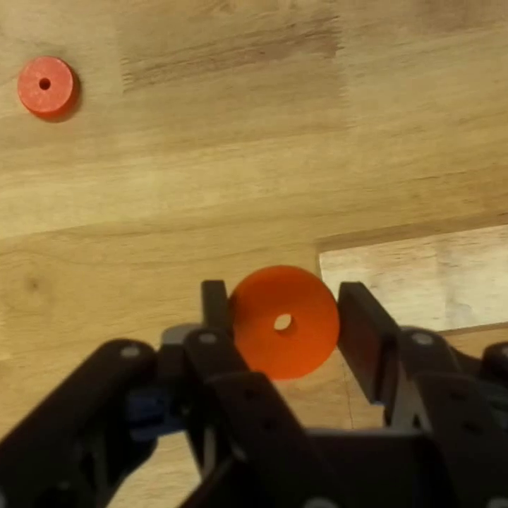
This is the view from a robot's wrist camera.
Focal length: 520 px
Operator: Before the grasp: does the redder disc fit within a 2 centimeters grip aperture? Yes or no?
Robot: no
